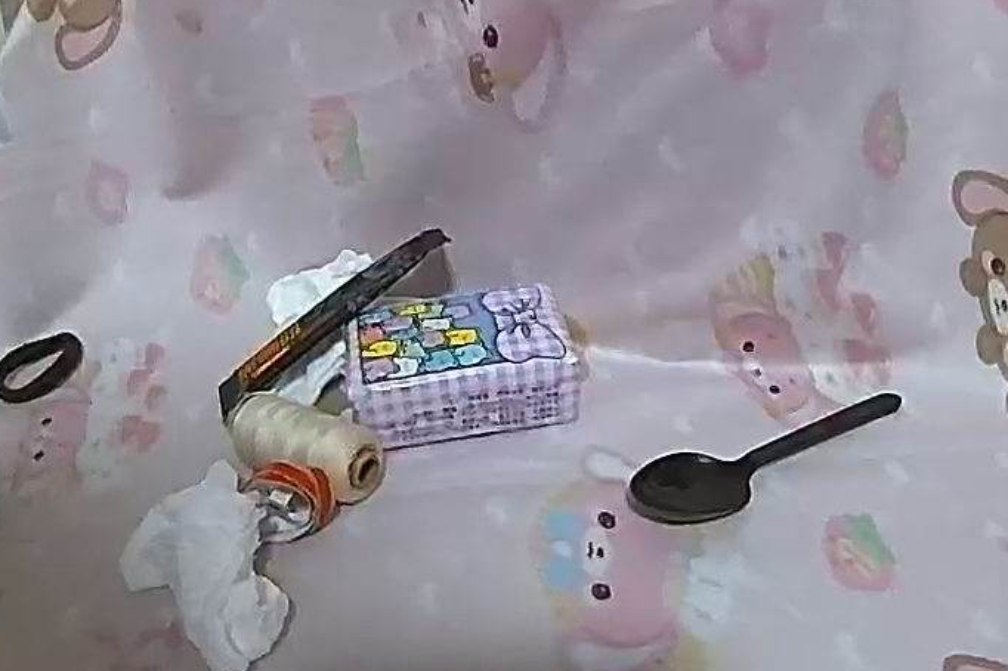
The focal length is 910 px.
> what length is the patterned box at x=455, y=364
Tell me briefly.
7.3 centimetres, roughly.
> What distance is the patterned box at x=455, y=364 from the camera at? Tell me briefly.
Its depth is about 28.4 centimetres.
